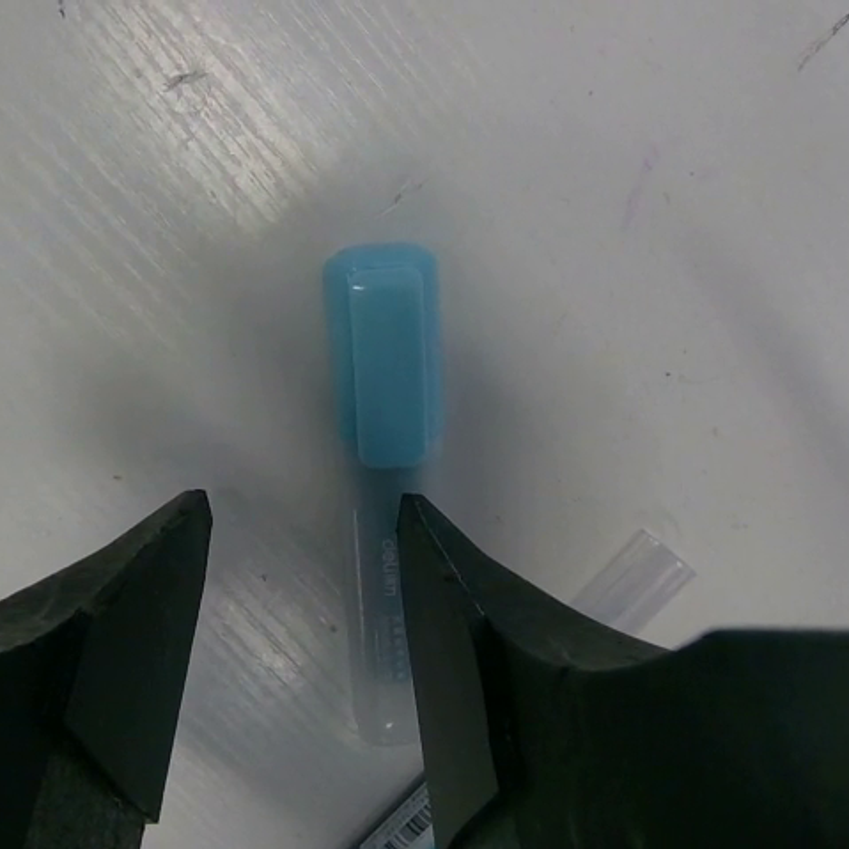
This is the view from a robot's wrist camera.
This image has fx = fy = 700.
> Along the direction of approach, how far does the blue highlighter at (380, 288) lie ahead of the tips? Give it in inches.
1.3 inches along the approach axis.
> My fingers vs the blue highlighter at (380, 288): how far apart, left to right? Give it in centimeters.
Roughly 1.6 centimeters to the right.
